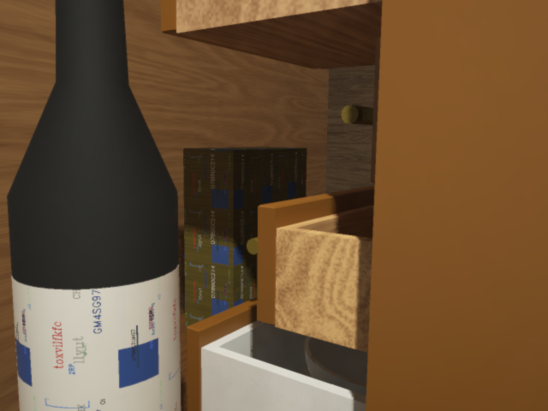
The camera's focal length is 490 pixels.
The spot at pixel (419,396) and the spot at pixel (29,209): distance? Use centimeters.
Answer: approximately 18.6 cm
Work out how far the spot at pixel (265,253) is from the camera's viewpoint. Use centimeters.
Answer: approximately 28.8 cm
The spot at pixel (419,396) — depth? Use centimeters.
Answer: approximately 22.0 cm
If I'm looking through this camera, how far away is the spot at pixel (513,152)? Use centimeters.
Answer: approximately 18.8 cm
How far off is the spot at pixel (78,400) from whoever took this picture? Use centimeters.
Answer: approximately 21.0 cm
